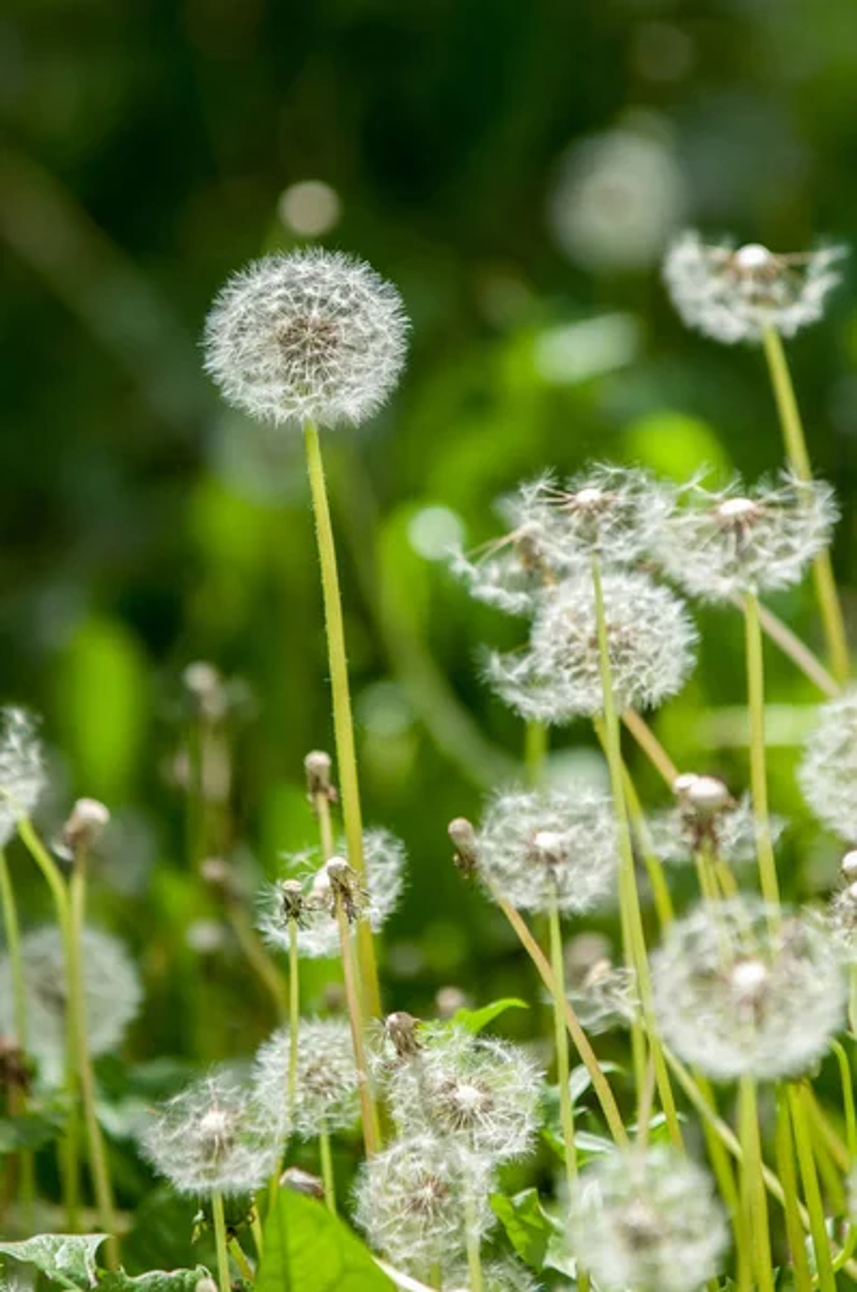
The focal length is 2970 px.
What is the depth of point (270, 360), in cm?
68.9
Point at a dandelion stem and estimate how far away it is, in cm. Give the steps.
Location: (343, 703)
Endpoints: (313, 423), (373, 1013)
Span in pixels = sqrt((373 - 313)^2 + (1013 - 423)^2) = 593 px
Actual span: about 13.4 cm
Depth = focal length * actual span / span in pixels = 2970 * 13.4 / 593 = 67.1 cm
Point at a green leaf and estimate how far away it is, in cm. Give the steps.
Location: (524, 1224)
Endpoints: (502, 1194), (543, 1265)
Span in pixels = sqrt((543 - 502)^2 + (1265 - 1194)^2) = 82 px
Actual span: about 1.9 cm
Depth = focal length * actual span / span in pixels = 2970 * 1.9 / 82 = 68.8 cm
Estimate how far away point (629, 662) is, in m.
0.715
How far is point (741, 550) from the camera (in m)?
0.683
